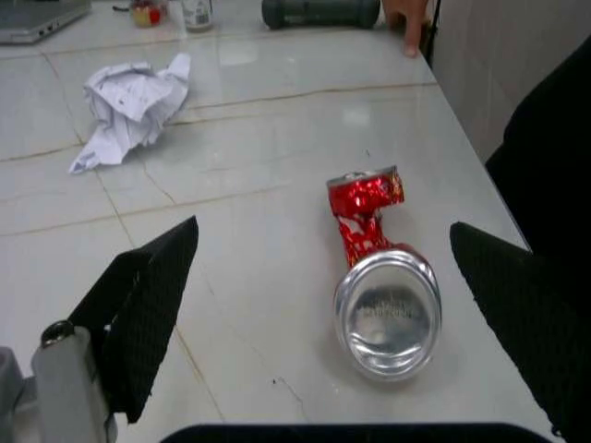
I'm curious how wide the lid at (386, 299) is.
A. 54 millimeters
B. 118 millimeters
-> A.
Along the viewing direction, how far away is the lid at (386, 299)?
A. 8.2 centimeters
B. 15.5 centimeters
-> B.
